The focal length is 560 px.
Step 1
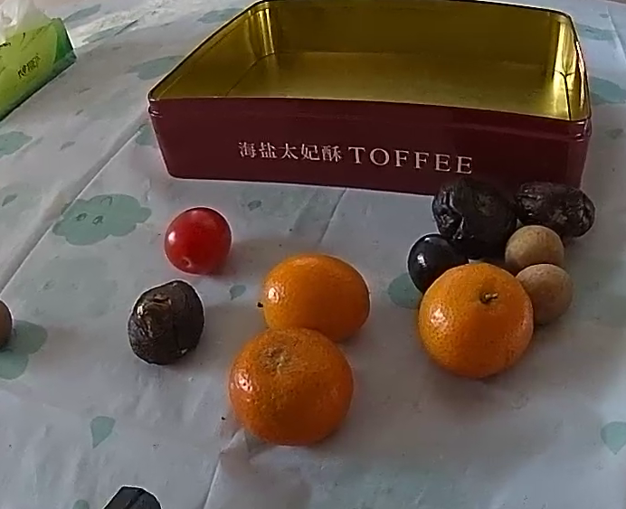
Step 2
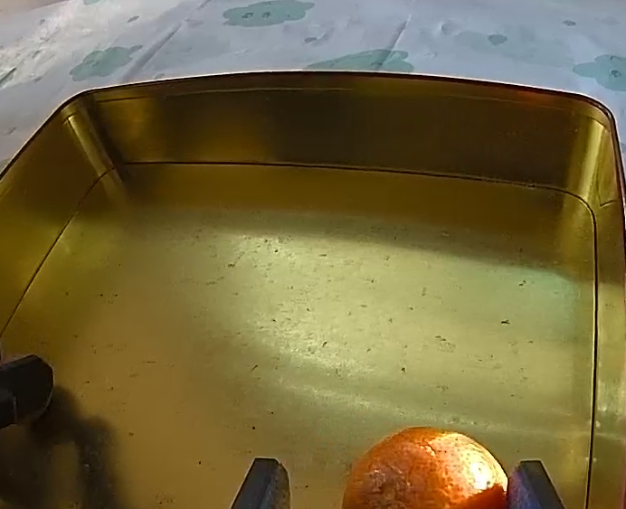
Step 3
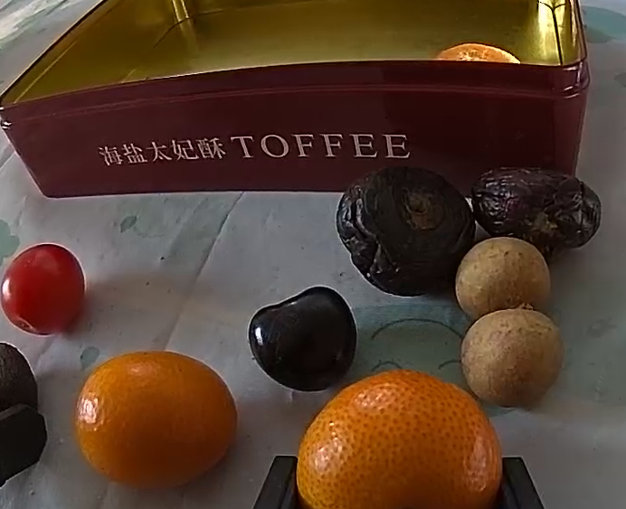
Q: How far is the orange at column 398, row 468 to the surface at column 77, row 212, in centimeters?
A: It's about 18.7 centimetres.
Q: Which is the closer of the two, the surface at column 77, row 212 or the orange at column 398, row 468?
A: Looks like the orange at column 398, row 468.
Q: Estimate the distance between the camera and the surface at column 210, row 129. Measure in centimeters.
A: 18.7 centimetres, roughly.
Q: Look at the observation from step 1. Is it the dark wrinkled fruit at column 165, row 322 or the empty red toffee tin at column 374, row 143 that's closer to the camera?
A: The dark wrinkled fruit is closer.
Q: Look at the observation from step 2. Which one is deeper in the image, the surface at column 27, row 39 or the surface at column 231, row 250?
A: That would be the surface at column 27, row 39.
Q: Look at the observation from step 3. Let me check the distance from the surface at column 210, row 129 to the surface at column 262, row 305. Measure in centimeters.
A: roughly 6.4 centimetres
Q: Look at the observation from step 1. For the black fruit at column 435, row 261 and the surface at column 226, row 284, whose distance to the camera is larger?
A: It would be the surface at column 226, row 284.
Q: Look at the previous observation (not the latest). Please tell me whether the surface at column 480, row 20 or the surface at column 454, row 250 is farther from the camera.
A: The surface at column 480, row 20 is deeper.
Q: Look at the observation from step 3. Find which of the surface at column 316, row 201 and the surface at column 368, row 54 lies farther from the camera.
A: The more distant is the surface at column 368, row 54.
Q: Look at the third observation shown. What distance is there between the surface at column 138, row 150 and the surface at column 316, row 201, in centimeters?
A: My estimate is 7.2 centimetres.
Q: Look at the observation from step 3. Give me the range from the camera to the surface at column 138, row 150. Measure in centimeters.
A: Depth: 20.4 centimetres.
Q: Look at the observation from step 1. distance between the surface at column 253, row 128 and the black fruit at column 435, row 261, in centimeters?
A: 12.4 centimetres or so.
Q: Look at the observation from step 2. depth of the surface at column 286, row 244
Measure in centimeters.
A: Maybe 21.9 centimetres.
